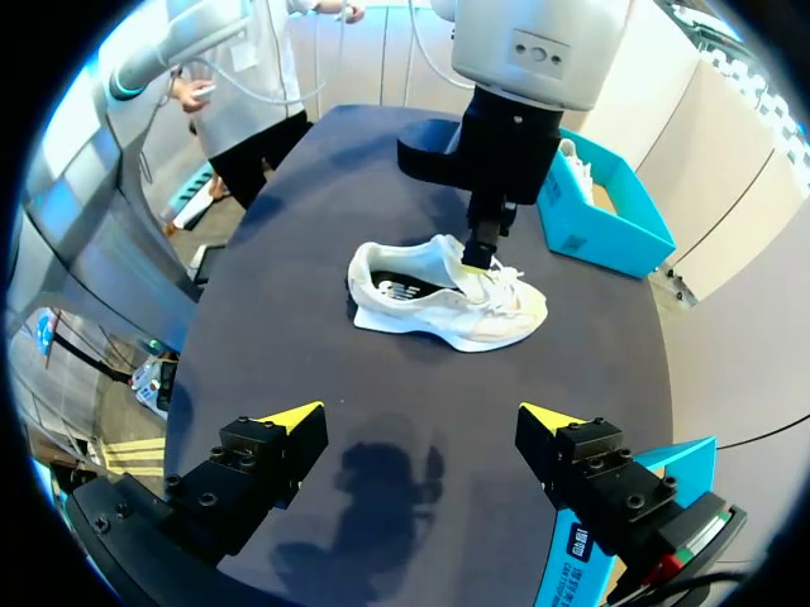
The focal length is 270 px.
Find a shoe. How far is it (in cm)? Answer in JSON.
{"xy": [406, 290], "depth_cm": 36.8}
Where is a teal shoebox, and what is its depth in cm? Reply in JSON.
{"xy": [628, 240], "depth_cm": 40.5}
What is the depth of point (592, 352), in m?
0.401
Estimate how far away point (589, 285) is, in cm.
46.4
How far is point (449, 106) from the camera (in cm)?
155.9
